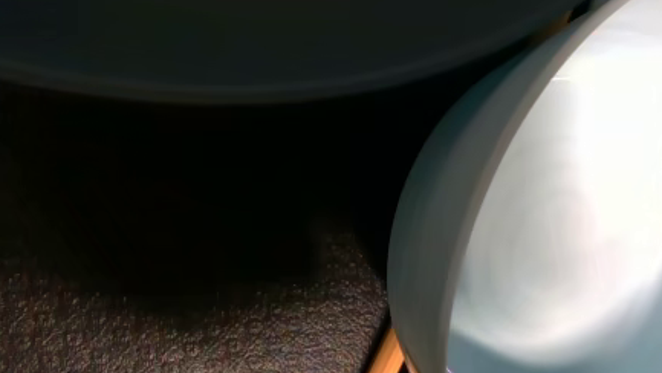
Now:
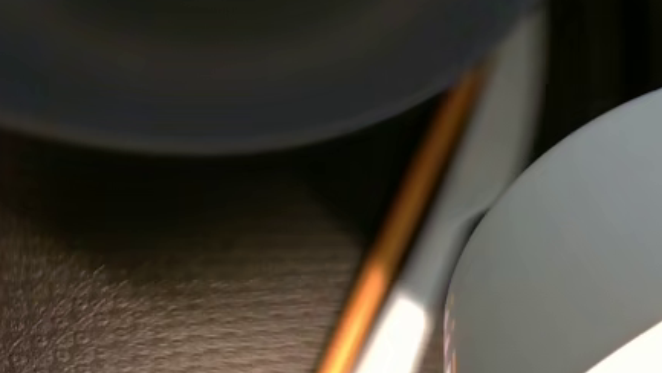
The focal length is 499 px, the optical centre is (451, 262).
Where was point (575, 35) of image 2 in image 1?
out of view
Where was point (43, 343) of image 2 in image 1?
[31, 345]
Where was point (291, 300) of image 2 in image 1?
[328, 297]
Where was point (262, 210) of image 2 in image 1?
[294, 187]
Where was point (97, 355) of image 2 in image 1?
[96, 360]
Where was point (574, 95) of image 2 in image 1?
out of view
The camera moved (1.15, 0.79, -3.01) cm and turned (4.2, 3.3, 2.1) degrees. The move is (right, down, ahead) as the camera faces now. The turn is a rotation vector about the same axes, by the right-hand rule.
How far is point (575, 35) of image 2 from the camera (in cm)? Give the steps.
In image 1: out of view, so can't triangulate
Estimated depth ≈ 17.9 cm
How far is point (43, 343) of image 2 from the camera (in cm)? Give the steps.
In image 1: (31, 345)
Lens distortion: small
Without the rotation = (31, 345) rotated by (-4.2, -3.3, -2.1) degrees = (-24, 406)
Disparity in x = -24 - 43 = -67 px
Pixels from centre = -24 - 451 = -475 px
Depth = (focal length * move right - pixels from centre * move ahead) / disparity = (499 * 1.15 - (-475) * (-3.01)) / (-67) = (573.85 - 1429.75) / (-67) = -855.9 / (-67) = 12.8 cm
